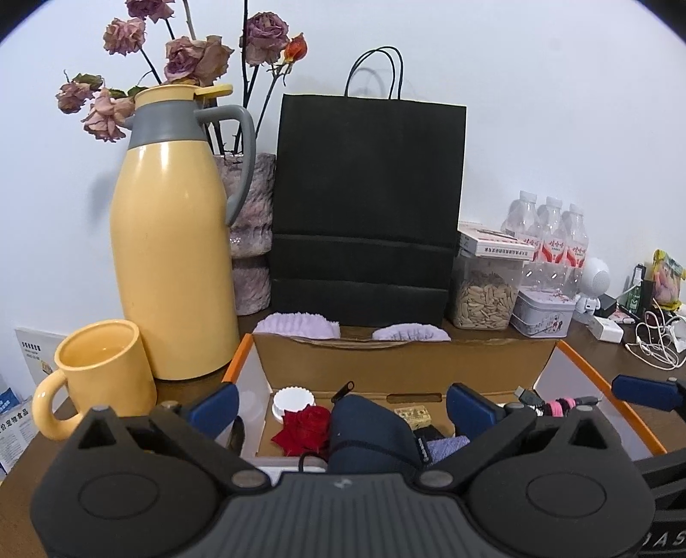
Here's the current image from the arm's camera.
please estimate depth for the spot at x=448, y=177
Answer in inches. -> From where the picture was taken, the spot at x=448, y=177 is about 14.9 in away.
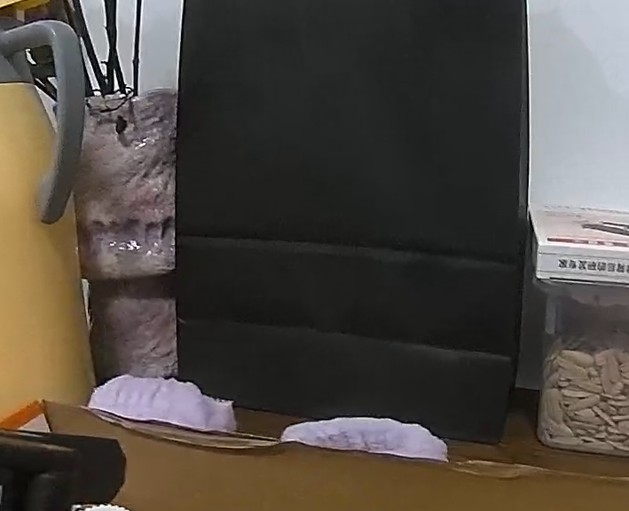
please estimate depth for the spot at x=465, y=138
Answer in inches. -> From where the picture was taken, the spot at x=465, y=138 is about 15.8 in away.
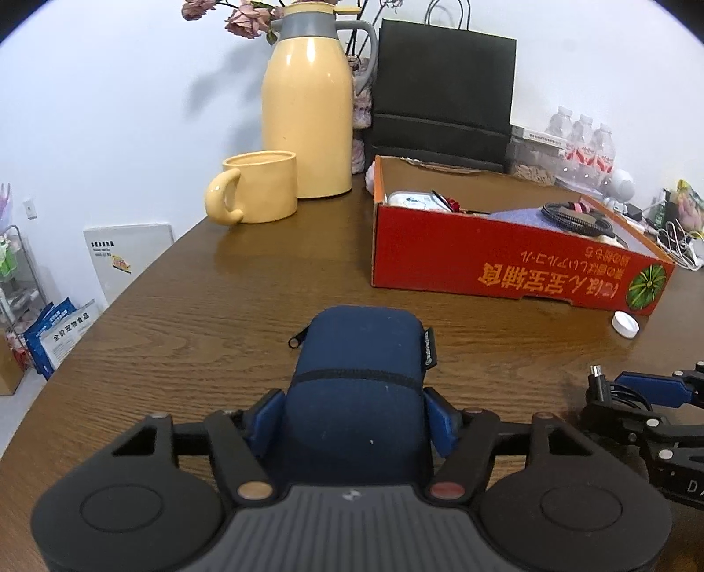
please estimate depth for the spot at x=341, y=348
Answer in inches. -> From where the picture was taken, the spot at x=341, y=348 is about 6.0 in away.
